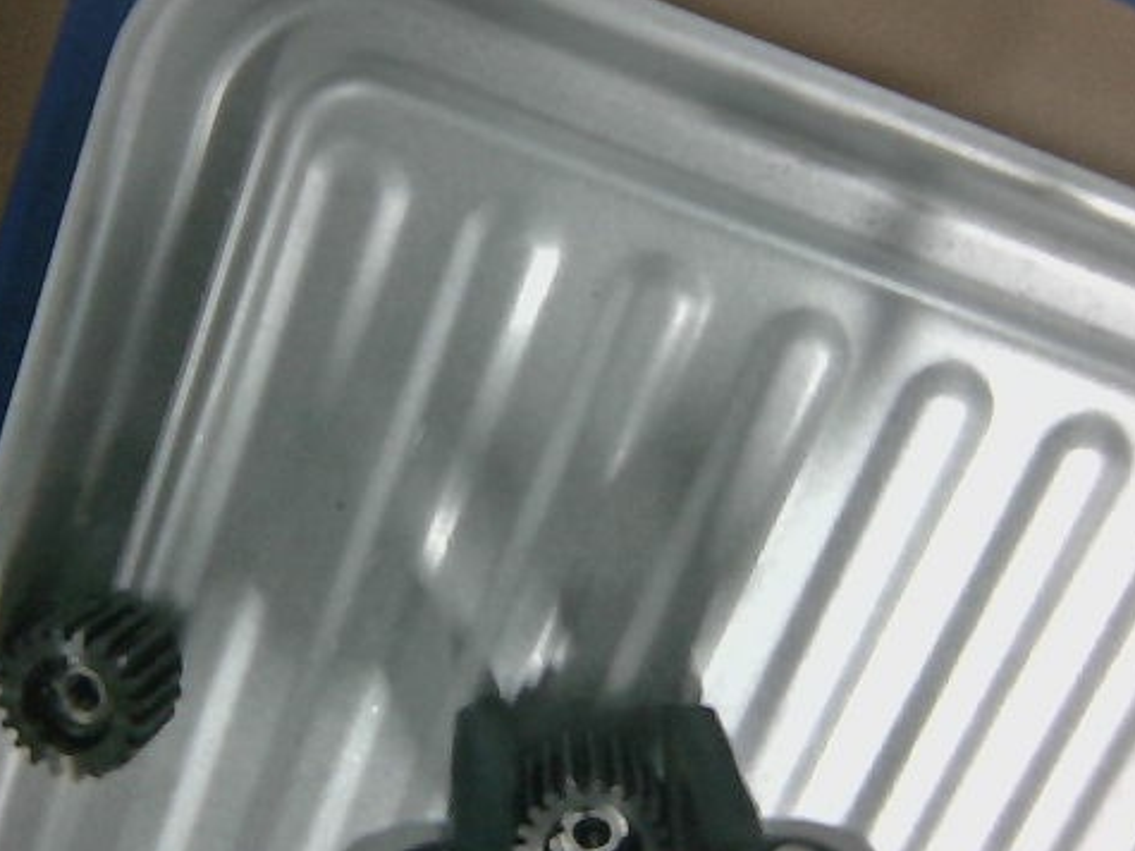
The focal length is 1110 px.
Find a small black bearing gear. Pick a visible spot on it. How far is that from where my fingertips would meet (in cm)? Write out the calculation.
Where the fingertips would meet: at (586, 778), depth ≈ 16.0 cm
Small black bearing gear: at (87, 677), depth ≈ 14.3 cm
Forward = object depth − fingertip depth = 14.3 − 16.0 = -1.7 cm
Right of the fingertips ≈ -6.5 cm
Down from the fingertips ≈ -1.9 cm
Straight-line distance = √(forward² + right² + down²) = √((-1.7)² + (-6.5)² + (-1.9)²) = 7.0 cm
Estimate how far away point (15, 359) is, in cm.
14.6
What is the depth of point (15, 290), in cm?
14.4
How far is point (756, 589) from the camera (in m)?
0.150
